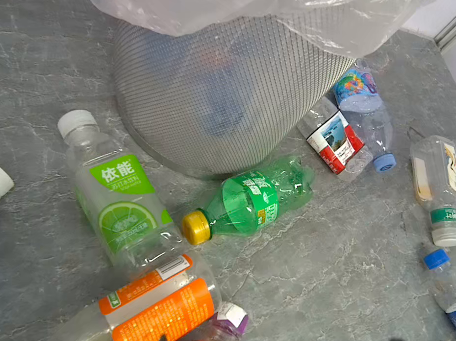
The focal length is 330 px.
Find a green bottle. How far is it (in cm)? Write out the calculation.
Pixel: (258, 194)
Endpoints: (235, 176), (261, 227)
Size in pixels = sqrt((261 - 235)**2 + (227 - 176)**2) = 57 px
Actual size ~ 5.7 cm
Distance = focal length * actual size / size in pixels = 330 * 5.7 / 57 = 33.0 cm
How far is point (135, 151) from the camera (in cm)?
37.0
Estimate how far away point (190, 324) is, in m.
0.269
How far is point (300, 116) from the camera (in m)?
0.330
